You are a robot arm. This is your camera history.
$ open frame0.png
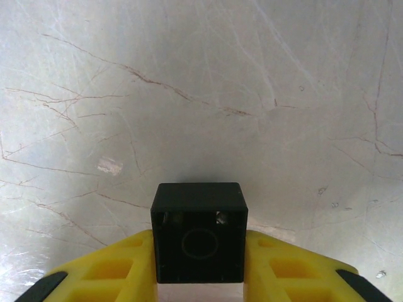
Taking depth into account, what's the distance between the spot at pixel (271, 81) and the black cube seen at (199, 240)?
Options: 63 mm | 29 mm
63 mm
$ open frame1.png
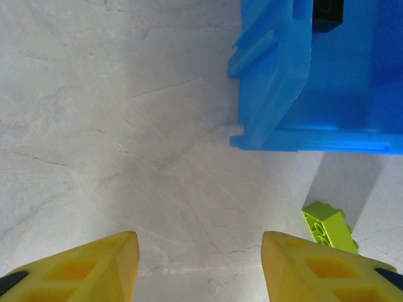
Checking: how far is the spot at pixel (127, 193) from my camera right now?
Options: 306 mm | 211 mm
211 mm
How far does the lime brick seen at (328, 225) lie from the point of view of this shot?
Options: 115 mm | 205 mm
205 mm
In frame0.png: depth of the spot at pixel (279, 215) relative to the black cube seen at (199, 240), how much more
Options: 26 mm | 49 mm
26 mm
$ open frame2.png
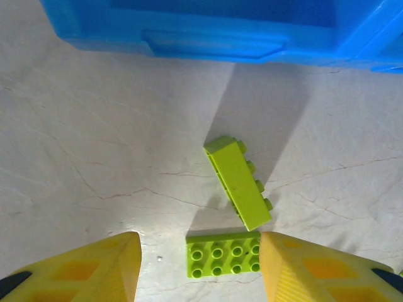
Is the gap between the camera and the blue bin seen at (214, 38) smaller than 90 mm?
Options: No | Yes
No
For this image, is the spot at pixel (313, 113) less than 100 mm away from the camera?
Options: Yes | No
No
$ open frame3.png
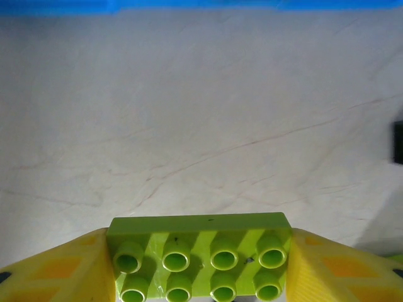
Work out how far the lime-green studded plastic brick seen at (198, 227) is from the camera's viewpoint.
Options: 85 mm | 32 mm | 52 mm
85 mm
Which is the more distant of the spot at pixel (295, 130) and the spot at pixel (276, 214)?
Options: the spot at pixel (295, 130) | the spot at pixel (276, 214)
the spot at pixel (295, 130)
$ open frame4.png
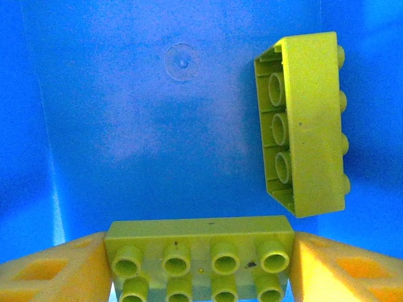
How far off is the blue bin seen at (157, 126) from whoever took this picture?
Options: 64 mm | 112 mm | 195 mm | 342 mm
112 mm
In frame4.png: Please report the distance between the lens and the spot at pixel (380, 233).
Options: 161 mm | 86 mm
86 mm
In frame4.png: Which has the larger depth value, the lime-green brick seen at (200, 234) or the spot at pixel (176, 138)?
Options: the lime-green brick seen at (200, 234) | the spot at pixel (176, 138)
the spot at pixel (176, 138)
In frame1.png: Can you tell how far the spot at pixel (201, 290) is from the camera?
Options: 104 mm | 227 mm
227 mm
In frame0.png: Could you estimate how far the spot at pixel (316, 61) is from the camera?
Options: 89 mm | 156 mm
89 mm
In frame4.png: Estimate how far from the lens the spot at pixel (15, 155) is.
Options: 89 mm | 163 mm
89 mm
